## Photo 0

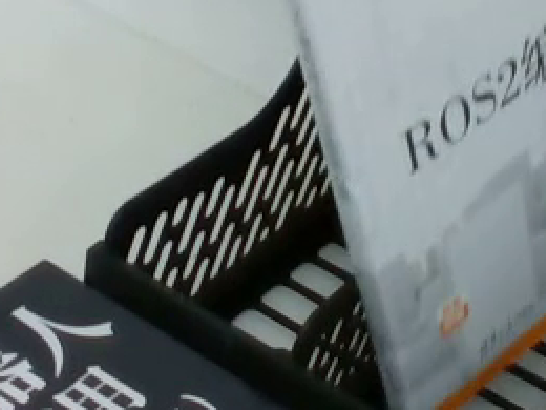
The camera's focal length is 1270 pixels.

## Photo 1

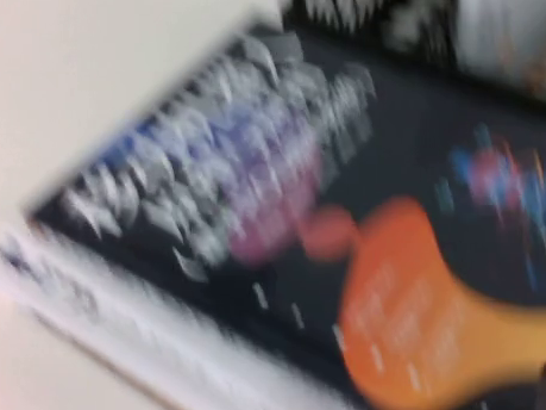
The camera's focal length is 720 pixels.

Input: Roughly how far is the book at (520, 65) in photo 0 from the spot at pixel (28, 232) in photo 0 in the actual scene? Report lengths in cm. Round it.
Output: Estimated: 24 centimeters.
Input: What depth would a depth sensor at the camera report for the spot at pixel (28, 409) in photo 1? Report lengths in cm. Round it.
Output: It's 37 centimeters away.
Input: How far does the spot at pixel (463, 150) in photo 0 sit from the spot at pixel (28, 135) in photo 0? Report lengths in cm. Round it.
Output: approx 27 centimeters
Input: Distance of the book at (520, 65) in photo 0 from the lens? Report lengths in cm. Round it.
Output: Somewhere near 44 centimeters.
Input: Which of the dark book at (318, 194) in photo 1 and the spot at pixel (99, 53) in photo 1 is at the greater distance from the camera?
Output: Farther: the spot at pixel (99, 53) in photo 1
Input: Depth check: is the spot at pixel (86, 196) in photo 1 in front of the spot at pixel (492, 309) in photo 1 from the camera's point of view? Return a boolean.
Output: false
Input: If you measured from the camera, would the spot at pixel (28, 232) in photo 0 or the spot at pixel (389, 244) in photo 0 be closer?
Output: The closer one is the spot at pixel (389, 244) in photo 0.
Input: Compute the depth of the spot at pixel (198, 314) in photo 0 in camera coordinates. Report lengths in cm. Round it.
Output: Approximately 42 centimeters.
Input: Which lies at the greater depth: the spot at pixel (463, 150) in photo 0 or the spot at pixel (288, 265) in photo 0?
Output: That would be the spot at pixel (288, 265) in photo 0.
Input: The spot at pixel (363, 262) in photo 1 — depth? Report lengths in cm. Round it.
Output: Around 30 centimeters.
